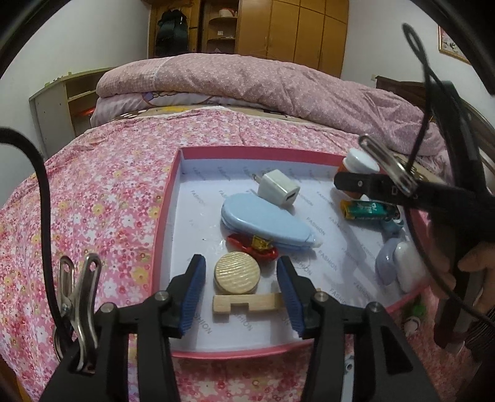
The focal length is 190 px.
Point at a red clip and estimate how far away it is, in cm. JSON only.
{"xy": [249, 250], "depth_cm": 13.1}
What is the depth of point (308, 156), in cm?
20.0
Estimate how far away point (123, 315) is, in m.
0.06
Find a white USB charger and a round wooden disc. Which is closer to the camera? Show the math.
White USB charger: at (278, 187), depth ≈ 15.8 cm
Round wooden disc: at (237, 272), depth ≈ 12.0 cm
Compare the depths: 12.0 < 15.8
Closer to the camera: round wooden disc
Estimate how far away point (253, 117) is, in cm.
41.8
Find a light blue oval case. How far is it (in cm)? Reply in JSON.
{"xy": [265, 223], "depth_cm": 13.9}
